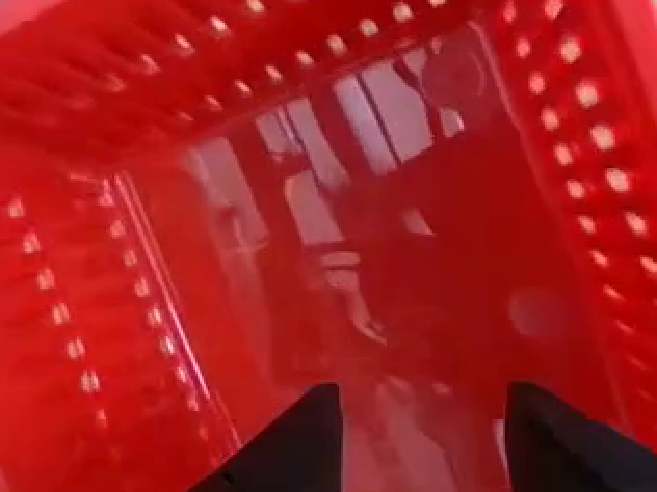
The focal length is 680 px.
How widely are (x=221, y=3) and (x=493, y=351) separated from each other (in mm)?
95

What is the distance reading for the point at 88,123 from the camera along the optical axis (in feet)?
0.474

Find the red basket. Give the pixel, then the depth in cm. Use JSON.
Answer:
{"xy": [312, 192], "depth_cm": 16.1}

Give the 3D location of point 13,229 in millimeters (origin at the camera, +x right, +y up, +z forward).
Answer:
(-60, 3, 133)

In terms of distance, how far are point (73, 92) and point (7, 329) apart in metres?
0.045

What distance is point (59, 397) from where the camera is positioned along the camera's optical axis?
0.416ft

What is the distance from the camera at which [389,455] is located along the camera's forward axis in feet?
0.535

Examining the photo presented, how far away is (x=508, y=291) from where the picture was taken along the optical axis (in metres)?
0.154

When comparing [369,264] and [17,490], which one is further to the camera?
[369,264]

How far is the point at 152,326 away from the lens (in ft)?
0.538

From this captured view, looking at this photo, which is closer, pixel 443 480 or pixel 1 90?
pixel 1 90

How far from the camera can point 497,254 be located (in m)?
0.154

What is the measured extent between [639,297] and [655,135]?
0.037 m

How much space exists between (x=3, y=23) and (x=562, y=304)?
0.121 m

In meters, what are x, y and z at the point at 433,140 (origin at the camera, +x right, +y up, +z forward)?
(0.024, 0.024, 0.155)

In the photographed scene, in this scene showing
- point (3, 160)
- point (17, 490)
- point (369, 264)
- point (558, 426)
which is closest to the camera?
point (558, 426)

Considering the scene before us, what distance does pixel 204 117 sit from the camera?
0.161 meters

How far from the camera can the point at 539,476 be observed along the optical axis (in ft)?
0.282
